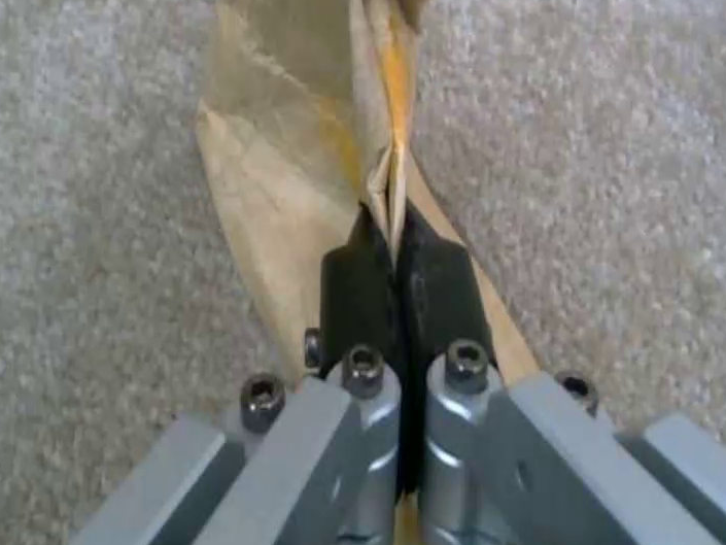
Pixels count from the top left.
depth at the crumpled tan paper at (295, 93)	0.128 meters
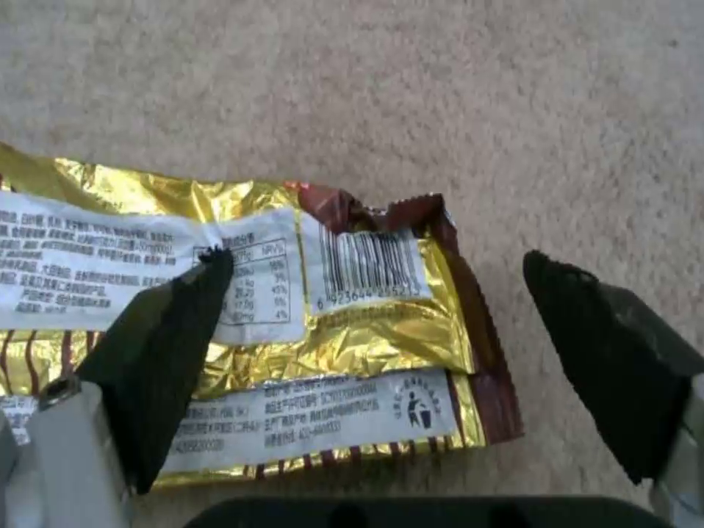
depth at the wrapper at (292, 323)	0.124 meters
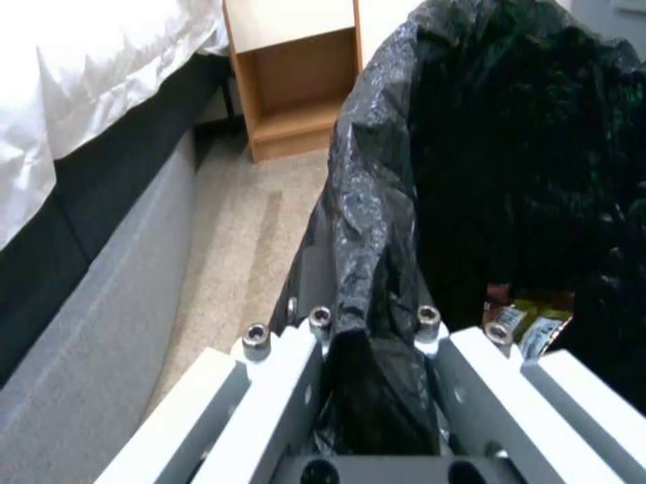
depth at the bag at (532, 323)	0.217 meters
